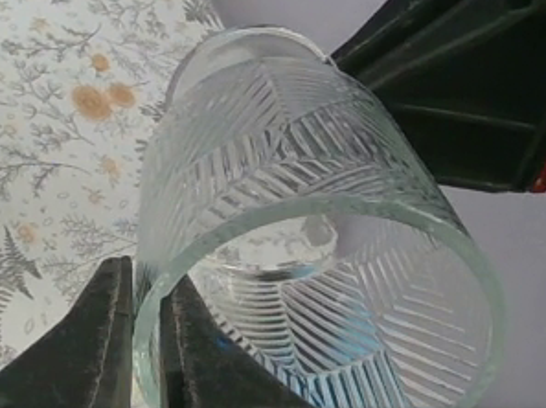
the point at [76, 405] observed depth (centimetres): 7.5
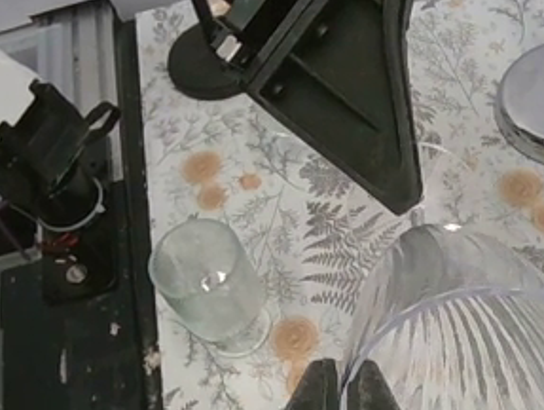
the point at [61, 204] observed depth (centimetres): 69.2
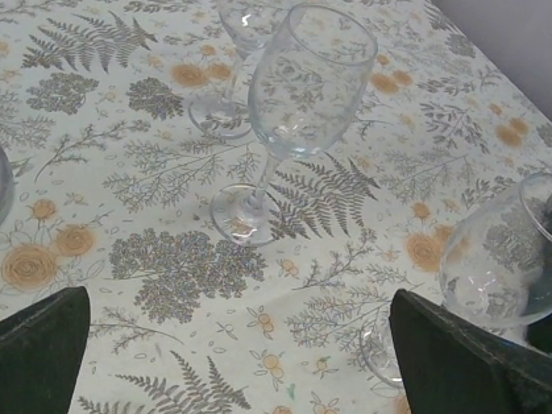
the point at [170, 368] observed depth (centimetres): 36.6
